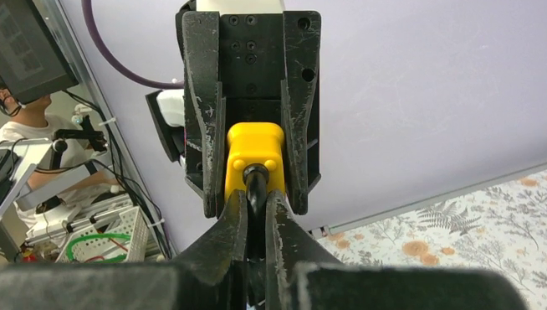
Point (48, 255): how much farther than point (253, 4) in cm? Depth difference is 124.6 cm.
Estimate the camera's range to point (111, 278). I need it in cm. Its depth is about 3.3 cm.
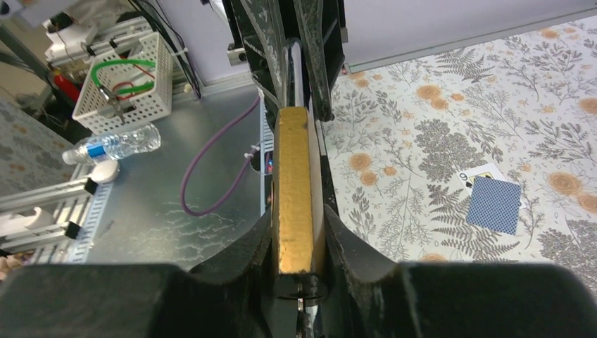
Estimate the camera's range to point (32, 128). I need it in cm. Its depth is about 185.8 cm.
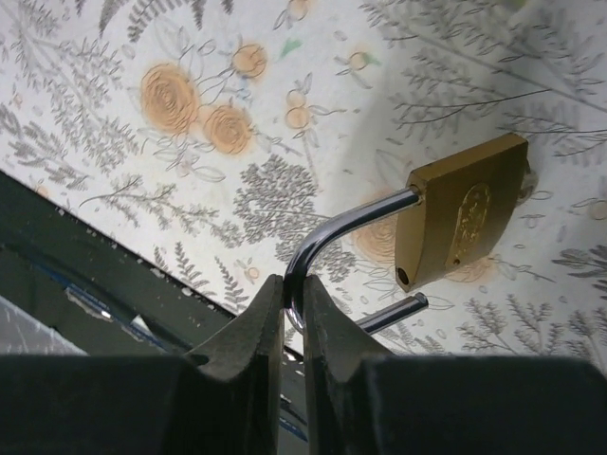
Estimate the camera's range to point (465, 269). I need it in cm. Its depth is about 21.9 cm.
